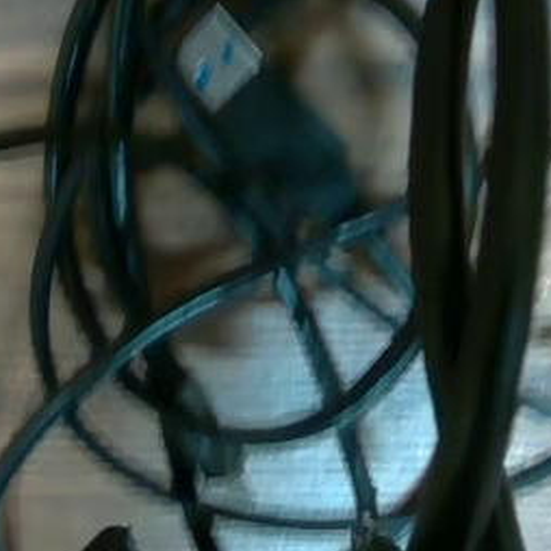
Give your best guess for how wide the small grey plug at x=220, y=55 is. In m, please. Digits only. 0.014
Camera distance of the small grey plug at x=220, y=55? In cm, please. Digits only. 13.1
